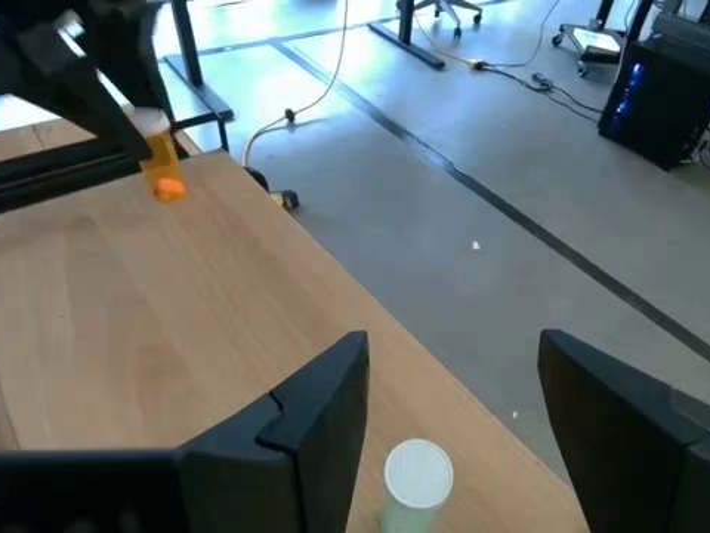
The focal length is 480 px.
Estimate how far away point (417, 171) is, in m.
2.187
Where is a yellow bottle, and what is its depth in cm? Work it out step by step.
Position in the image: (151, 123)
Edges: (146, 109), (168, 201)
Span in the image = √((168 - 146)² + (201 - 109)²) = 95 px
Physical span ≈ 6.5 cm
Depth = focal length · physical span / span in the image = 480 · 6.5 / 95 = 32.8 cm
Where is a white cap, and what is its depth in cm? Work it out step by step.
Position in the image: (417, 468)
Edges: (385, 473), (453, 473)
Span in the image = 453 - 385 = 68 px
Physical span ≈ 2.6 cm
Depth = focal length · physical span / span in the image = 480 · 2.6 / 68 = 18.4 cm
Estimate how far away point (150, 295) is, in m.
0.297
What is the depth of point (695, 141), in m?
2.366
